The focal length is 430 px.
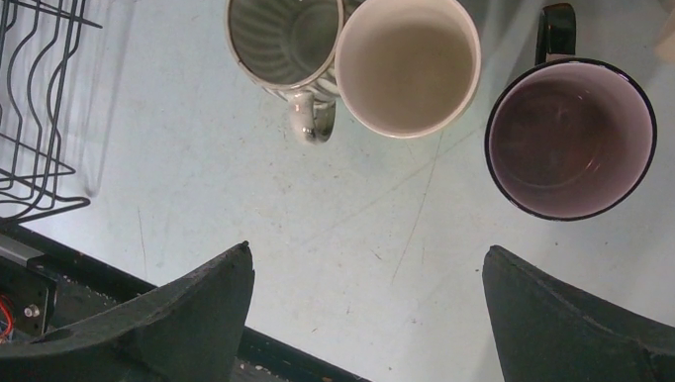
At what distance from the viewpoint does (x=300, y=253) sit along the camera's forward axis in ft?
1.261

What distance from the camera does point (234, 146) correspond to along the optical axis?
390 mm

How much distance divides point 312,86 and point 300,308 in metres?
0.208

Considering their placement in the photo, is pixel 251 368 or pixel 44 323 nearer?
pixel 251 368

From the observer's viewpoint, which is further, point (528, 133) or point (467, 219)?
point (467, 219)

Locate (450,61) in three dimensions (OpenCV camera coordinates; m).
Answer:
(0.084, -0.095, 0.310)

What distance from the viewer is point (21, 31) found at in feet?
1.463

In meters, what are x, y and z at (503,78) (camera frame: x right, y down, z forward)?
(0.123, -0.083, 0.310)

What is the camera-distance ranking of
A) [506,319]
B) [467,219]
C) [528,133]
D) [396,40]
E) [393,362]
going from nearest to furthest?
[506,319], [396,40], [528,133], [467,219], [393,362]

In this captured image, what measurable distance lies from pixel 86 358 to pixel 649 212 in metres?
0.346

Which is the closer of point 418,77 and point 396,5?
point 396,5

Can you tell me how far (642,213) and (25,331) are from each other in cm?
61.7

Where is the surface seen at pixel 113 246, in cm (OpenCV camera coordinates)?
(-22.7, 5.7, 45.1)

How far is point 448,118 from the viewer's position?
230mm

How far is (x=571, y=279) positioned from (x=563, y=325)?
269mm

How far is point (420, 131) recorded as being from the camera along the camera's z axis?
0.775ft

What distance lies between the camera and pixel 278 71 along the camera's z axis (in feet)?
1.041

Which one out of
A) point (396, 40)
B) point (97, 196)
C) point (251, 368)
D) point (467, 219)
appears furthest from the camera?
point (97, 196)

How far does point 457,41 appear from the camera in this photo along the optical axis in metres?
0.250

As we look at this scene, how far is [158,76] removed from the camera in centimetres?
40.4

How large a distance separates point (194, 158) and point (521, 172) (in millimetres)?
285

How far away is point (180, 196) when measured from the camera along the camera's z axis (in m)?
0.416

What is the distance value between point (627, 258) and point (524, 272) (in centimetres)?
25.3
